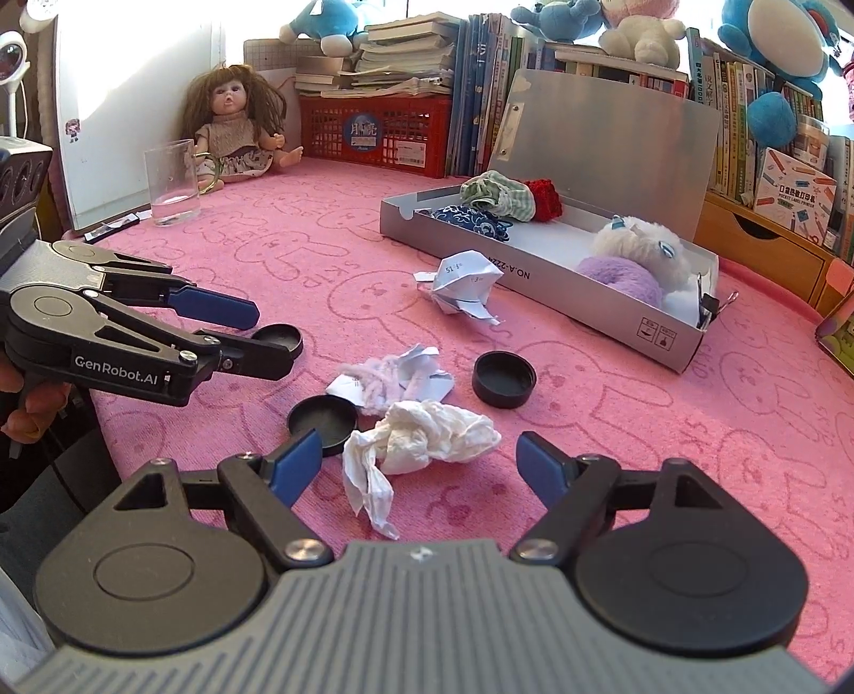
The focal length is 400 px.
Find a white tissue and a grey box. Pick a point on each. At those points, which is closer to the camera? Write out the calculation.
White tissue: at (416, 434), depth ≈ 14.9 cm
Grey box: at (618, 148), depth ≈ 44.0 cm
Comparison: 14.9 < 44.0
Closer to the camera: white tissue
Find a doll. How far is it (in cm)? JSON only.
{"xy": [232, 109], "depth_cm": 54.6}
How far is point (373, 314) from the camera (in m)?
0.262
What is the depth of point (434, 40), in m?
0.506
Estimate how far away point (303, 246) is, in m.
0.352
